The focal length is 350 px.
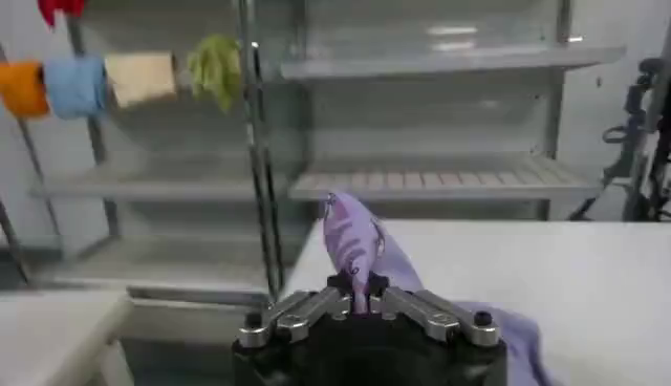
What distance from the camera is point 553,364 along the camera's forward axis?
0.340 meters

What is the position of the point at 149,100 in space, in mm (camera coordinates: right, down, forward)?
(-581, -302, 1067)

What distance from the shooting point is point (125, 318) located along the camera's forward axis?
473mm

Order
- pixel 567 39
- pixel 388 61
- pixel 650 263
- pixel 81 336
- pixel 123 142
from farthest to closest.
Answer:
pixel 123 142, pixel 567 39, pixel 388 61, pixel 650 263, pixel 81 336

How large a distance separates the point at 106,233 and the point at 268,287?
0.990 metres

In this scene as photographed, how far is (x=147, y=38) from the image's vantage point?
139.8 centimetres

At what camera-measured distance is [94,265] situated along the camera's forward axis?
1418 millimetres

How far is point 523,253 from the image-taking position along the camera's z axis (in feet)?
1.763

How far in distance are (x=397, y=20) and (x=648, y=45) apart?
2.738 feet

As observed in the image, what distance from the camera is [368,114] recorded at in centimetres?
134.5

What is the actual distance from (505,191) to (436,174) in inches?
8.82

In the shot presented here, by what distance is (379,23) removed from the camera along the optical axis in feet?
4.112

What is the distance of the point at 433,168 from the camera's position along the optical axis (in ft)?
4.007

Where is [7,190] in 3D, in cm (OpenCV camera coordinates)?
(-168.9, -3.6, 176.7)

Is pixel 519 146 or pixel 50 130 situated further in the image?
pixel 50 130

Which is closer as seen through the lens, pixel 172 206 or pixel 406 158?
pixel 406 158

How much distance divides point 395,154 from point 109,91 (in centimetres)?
101.9
